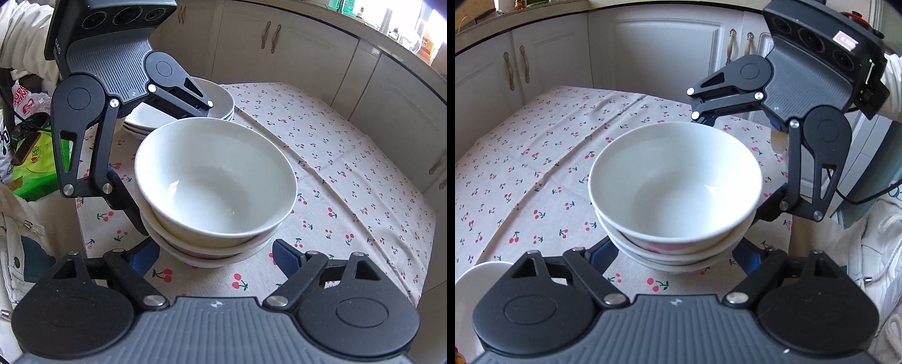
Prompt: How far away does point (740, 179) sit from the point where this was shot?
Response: 5 in

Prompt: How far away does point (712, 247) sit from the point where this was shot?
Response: 4 in

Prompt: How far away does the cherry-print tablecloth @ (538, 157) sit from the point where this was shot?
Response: 10 in

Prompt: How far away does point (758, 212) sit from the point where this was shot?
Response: 6 in

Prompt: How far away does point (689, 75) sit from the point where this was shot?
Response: 27 in

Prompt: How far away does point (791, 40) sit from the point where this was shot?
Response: 5 in

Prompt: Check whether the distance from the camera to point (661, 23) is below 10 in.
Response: no

